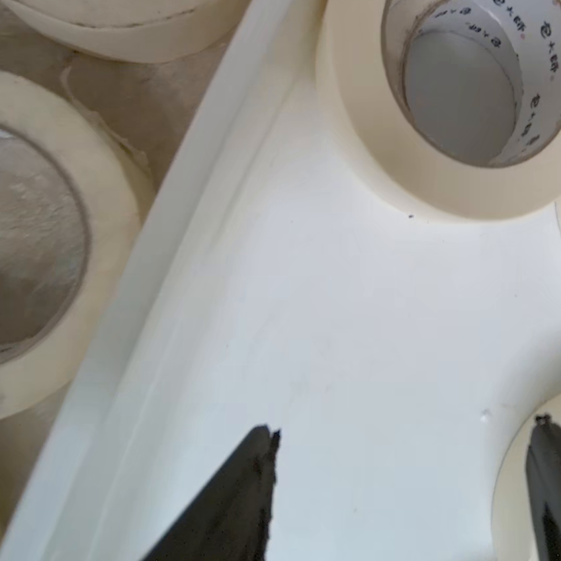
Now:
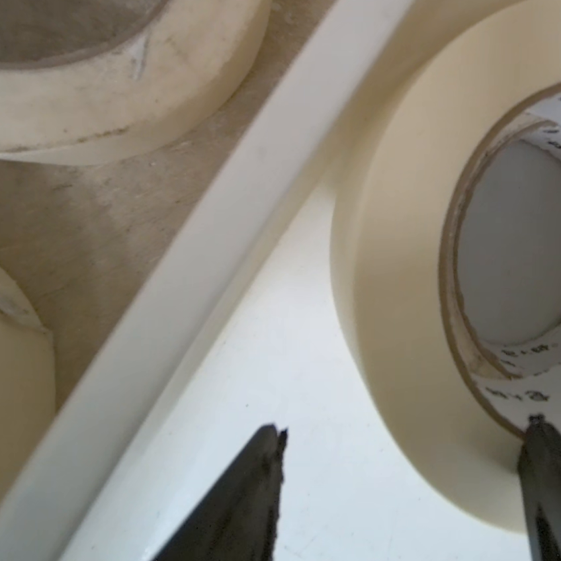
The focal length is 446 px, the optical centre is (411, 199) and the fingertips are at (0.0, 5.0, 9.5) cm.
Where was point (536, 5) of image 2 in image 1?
out of view
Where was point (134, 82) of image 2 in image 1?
out of view
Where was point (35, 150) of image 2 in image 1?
[142, 26]
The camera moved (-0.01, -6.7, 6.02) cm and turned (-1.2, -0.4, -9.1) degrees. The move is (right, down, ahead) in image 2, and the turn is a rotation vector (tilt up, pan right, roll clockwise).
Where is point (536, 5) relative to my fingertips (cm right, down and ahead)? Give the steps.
Same point in image 1: out of view, so can't triangulate
Estimated depth ≈ 9.7 cm
Right of the camera ≈ 2.7 cm
Down from the camera ≈ -4.0 cm
Offset = (right, down, depth) − fingertips = (2.7, -4.0, 9.7) − (0.0, 5.0, 9.5) = (2.7, -9.0, 0.2) cm
Would closing now pinch that exact spot? no
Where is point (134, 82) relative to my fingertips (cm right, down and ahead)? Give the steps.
Same point in image 1: out of view, so can't triangulate
Estimated depth ≈ 10.8 cm
Right of the camera = (x − centre x) × depth / focal length = (134 − 411) × 10.8 / 446 = -6.7 cm
Down from the camera = (y − centre y) × depth / focal length = (82 − 199) × 10.8 / 446 = -2.8 cm
Offset = (right, down, depth) − fingertips = (-6.7, -2.8, 10.8) − (0.0, 5.0, 9.5) = (-6.7, -7.8, 1.3) cm
Would closing now pinch that exact spot? no
